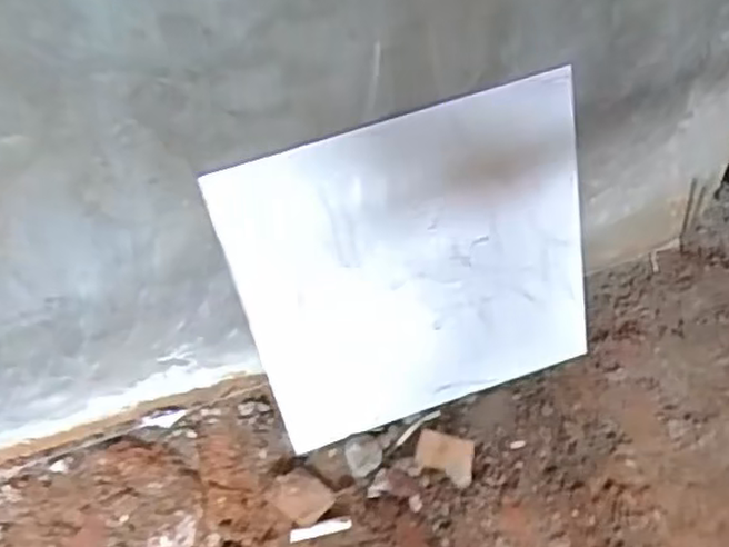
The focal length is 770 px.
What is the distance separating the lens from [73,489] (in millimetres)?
1405

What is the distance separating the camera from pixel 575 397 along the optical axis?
1.439m

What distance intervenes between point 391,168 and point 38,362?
2.177ft

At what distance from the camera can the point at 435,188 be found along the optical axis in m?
1.210

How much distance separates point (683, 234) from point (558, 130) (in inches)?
22.43

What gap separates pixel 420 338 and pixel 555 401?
0.296m

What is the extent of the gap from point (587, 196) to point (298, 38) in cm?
67.3

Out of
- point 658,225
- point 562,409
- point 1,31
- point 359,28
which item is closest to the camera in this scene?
point 1,31

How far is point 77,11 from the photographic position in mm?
865

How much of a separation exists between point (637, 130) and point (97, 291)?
3.102 ft

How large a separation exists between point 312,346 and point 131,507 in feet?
1.446

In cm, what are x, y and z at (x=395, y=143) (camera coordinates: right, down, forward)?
(4.6, -19.4, 115.1)

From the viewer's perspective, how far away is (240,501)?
1403 millimetres

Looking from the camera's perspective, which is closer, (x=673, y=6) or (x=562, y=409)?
(x=673, y=6)

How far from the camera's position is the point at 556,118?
118.7 cm

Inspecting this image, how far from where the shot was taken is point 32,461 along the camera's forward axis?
4.701ft

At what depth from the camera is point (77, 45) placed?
89.4 cm

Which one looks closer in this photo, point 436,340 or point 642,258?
point 436,340

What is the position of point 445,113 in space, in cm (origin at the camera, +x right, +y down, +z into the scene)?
(12.1, -23.8, 115.0)

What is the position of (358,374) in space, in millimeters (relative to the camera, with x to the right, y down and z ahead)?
(-11, 179, 1371)

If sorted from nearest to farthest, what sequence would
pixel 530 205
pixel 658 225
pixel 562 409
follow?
pixel 530 205, pixel 562 409, pixel 658 225

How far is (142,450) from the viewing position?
1420 mm

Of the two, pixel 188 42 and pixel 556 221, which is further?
pixel 556 221
